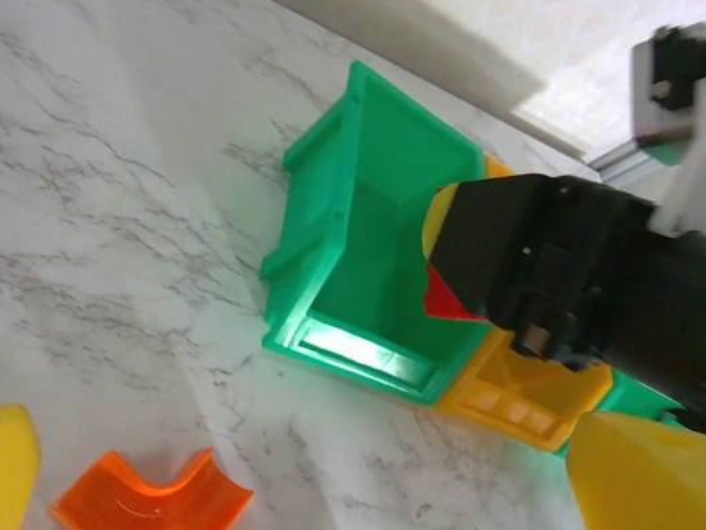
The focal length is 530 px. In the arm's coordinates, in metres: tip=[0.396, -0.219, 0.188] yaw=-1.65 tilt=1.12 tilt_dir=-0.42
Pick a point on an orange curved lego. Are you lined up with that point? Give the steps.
Orange curved lego: pixel (141, 523)
Where the gripper would land, going straight down: (74, 496)
Offset right in the image ≈ 0.030 m
Offset up in the image ≈ -0.009 m
Image right, in the arm's axes = (cos(yaw), sin(yaw)) = (cos(-1.65), sin(-1.65)) = (-0.079, -0.997)
Image up, in the arm's axes = (-sin(yaw), cos(yaw)) = (0.997, -0.079)
Move = offset right × image right + offset up × image up = 0.030 × (-0.079, -0.997) + (-0.009) × (0.997, -0.079) = (-0.011, -0.029) m
Goal = tip + move = (0.396, -0.219) + (-0.011, -0.029) = (0.385, -0.248) m
Distance to move = √((-0.011)² + (-0.029)²) = 0.031 m
Lined up (within 0.02 m)? 0.031 ≥ 0.02, so no
